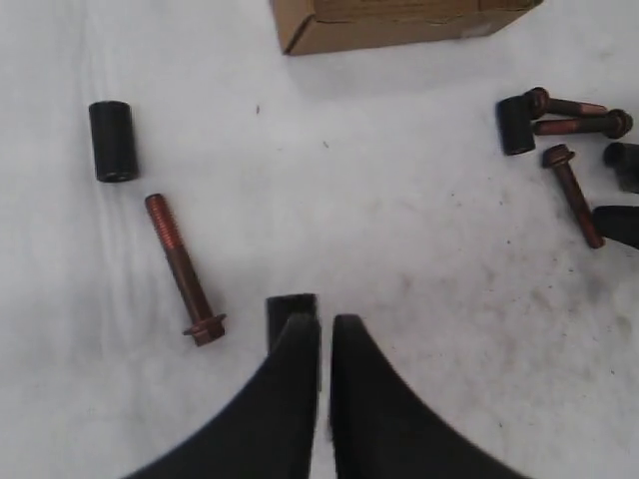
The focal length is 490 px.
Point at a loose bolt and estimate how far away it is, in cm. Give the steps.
Pixel: (186, 270)
Opposite edges: (170, 209), (209, 342)
Size in pixels = sqrt((209 - 170)**2 + (342 - 209)**2) = 139 px
Real size ~ 6.6 cm
Depth = focal length * real size / size in pixels = 490 * 6.6 / 139 = 23.3 cm
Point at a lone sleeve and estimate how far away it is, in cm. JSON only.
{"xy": [113, 140], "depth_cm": 21.8}
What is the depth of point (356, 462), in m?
0.07
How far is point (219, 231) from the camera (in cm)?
24.5
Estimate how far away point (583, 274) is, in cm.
32.9
